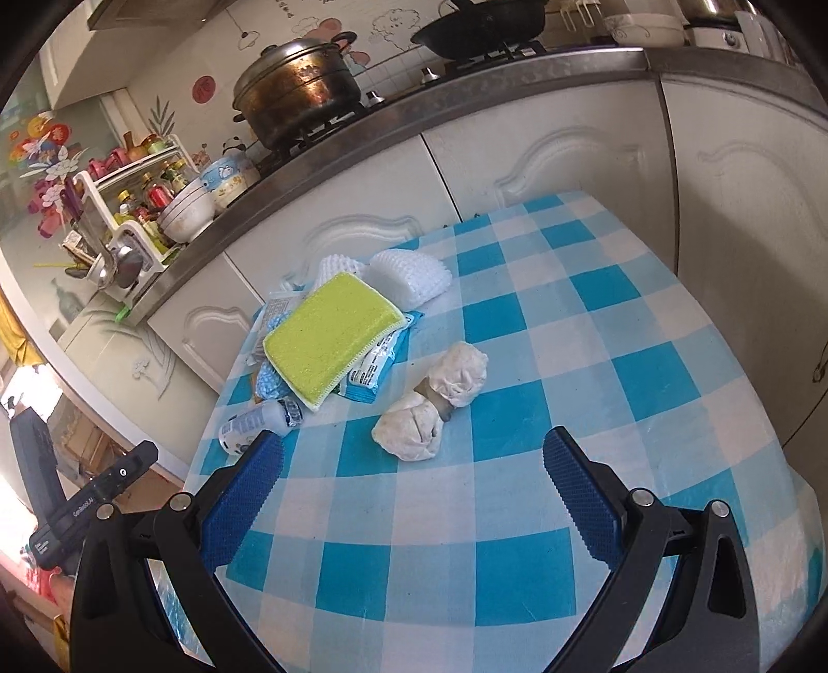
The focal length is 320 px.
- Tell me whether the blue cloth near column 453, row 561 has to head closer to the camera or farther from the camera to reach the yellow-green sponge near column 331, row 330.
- Farther
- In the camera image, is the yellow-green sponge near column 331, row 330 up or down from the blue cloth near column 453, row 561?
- Up
